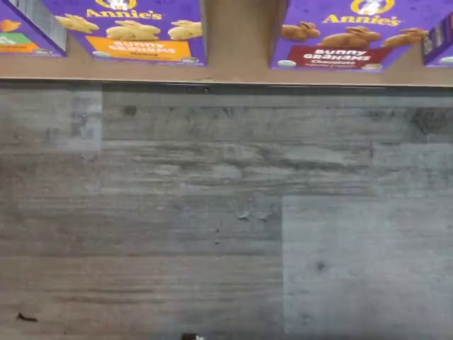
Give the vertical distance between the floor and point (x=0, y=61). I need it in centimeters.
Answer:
7.4
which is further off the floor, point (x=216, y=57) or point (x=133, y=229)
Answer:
point (x=216, y=57)
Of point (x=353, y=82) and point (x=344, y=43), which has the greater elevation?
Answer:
point (x=344, y=43)
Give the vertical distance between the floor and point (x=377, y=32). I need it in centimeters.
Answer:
18.9
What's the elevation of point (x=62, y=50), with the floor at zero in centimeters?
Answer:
8.1
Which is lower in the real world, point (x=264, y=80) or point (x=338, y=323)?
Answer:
point (x=338, y=323)
